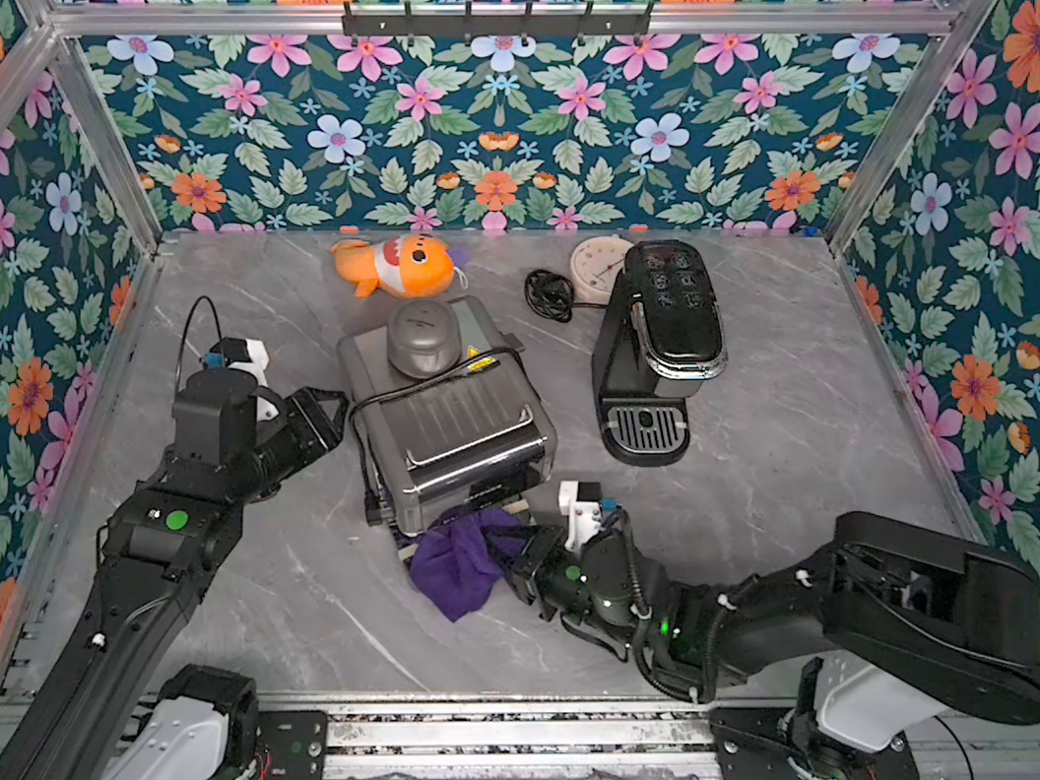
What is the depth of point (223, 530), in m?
0.55
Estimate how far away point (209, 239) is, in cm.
123.8
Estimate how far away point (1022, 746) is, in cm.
76.2
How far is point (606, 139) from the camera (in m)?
1.13
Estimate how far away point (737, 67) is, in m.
1.03
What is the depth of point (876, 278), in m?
1.17
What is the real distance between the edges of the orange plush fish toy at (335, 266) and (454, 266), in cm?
19.8
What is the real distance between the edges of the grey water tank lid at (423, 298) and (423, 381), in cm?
8.3
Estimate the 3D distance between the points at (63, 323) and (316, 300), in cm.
35.9
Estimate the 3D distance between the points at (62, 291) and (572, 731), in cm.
87.2
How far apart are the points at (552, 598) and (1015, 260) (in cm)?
70.5
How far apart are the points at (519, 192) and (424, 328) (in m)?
0.56
